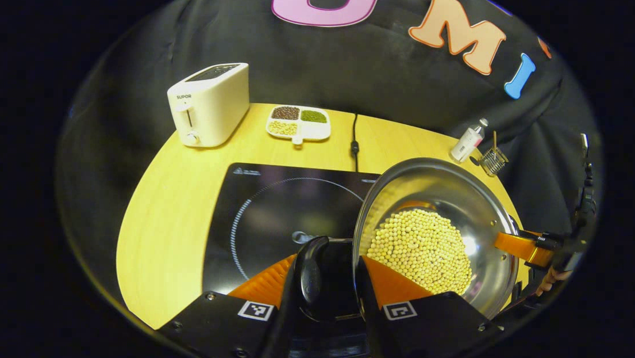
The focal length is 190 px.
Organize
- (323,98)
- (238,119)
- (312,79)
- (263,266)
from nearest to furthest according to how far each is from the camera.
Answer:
1. (263,266)
2. (238,119)
3. (312,79)
4. (323,98)

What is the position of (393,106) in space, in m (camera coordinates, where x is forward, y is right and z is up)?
(0.499, 0.234, 0.258)

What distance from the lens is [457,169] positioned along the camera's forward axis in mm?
181

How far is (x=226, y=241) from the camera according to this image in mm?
187

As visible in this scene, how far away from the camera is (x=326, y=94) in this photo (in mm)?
479

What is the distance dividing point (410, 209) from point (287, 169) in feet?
0.606

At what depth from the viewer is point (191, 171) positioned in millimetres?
293

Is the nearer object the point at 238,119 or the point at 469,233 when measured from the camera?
the point at 469,233

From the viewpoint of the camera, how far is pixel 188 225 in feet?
0.743

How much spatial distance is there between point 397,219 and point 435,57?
498mm

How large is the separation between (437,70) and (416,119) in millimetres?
218

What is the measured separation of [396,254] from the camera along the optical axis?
167mm

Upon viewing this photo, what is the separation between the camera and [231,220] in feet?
0.677

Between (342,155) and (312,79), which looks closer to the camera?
(342,155)

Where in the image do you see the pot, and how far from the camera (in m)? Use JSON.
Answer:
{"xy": [438, 222], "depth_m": 0.197}

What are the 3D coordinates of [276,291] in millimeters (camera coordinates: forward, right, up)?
(84, -25, -72)

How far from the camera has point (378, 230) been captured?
18.6cm

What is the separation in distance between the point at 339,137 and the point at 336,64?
0.230 m
